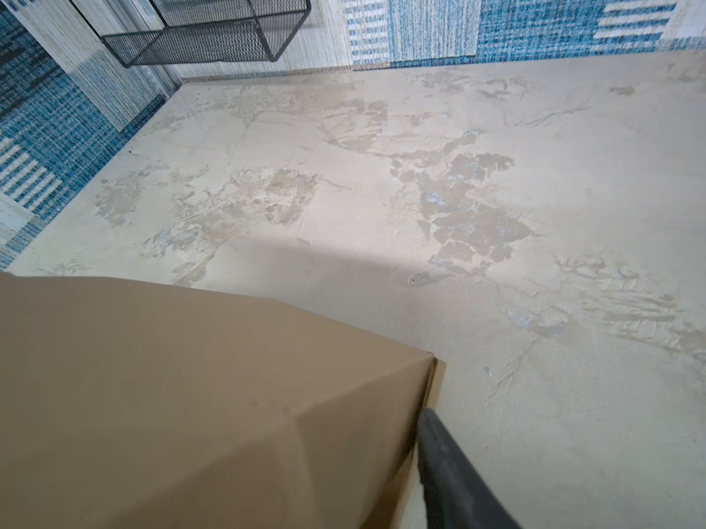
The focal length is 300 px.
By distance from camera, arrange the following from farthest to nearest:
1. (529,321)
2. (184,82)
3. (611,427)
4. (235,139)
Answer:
(184,82), (235,139), (529,321), (611,427)

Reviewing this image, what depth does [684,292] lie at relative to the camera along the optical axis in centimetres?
21.5

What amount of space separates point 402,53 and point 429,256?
1.199ft

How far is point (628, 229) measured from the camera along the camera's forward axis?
248 millimetres

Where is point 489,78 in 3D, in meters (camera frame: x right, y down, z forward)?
(0.178, -0.229, 0.391)

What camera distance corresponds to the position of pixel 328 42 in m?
0.50

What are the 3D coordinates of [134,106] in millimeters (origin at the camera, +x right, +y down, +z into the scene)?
(-462, -314, 619)

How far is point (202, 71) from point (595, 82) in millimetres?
675

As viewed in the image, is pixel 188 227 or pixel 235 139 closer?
pixel 188 227

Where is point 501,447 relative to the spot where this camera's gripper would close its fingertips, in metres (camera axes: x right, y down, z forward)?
(0.098, 0.060, 0.099)

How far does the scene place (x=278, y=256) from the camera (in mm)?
316

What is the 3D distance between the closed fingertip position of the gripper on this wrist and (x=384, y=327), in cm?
15.9

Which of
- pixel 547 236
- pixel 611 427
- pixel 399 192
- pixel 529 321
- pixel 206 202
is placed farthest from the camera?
pixel 206 202

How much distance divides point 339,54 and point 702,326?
1.795 feet

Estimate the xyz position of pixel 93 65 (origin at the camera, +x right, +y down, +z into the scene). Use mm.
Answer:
(-484, -348, 545)

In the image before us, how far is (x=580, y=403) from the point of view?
0.644 feet

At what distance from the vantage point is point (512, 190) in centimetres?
29.3

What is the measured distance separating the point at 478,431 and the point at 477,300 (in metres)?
0.09

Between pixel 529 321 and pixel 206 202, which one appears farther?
pixel 206 202

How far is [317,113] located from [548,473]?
0.45 metres

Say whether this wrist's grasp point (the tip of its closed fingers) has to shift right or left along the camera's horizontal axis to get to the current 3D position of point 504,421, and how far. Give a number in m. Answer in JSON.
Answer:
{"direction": "right", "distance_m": 0.103}

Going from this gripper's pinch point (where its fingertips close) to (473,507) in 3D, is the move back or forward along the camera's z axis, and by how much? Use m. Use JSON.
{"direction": "back", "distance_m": 0.034}

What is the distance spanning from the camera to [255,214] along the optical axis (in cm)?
35.9

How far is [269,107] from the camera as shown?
48.4 centimetres

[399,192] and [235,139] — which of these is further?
[235,139]

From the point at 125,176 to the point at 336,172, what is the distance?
0.37 m

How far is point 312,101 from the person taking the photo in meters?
0.46
